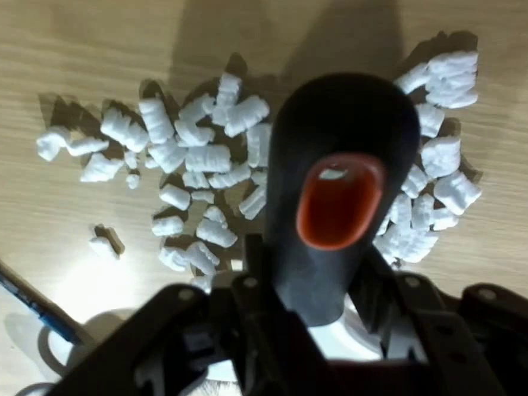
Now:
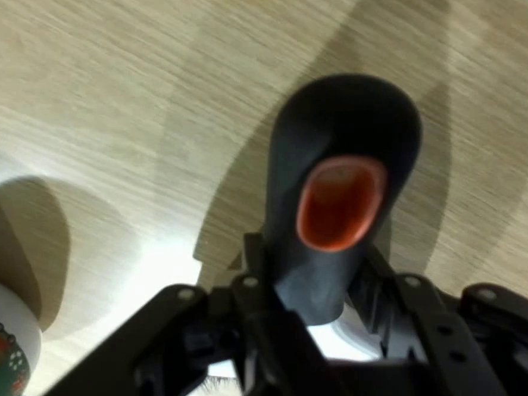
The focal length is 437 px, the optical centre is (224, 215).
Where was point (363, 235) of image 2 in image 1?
on the gripper
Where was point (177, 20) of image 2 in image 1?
[156, 200]
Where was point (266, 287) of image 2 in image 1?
on the gripper
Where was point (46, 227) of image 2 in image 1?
hidden
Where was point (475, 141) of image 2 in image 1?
hidden
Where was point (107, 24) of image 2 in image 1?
[115, 216]
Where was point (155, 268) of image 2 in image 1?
hidden
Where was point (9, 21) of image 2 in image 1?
[57, 232]
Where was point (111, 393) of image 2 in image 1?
on the gripper
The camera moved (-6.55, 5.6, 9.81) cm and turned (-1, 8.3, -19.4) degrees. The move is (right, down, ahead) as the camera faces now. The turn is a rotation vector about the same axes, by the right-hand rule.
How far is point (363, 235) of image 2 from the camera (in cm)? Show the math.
Same point in image 1: it moves with the camera, so can't triangulate
Estimated depth ≈ 12.2 cm
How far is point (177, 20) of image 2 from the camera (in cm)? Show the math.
Same point in image 1: (156, 200)
Lens distortion: small
Without the rotation = (156, 200) rotated by (1, -8.3, 19.4) degrees = (101, 159)
Shift in y = 159 - 20 = 139 px
Pixels from centre = 159 - 215 = -56 px
Depth = (focal length * move down - pixels from centre * move ahead) / shift = (437 * 5.6 - (-56) * 9.81) / 139 = (2447.2 - (-549.36)) / 139 = 2996.56 / 139 = 21.6 cm
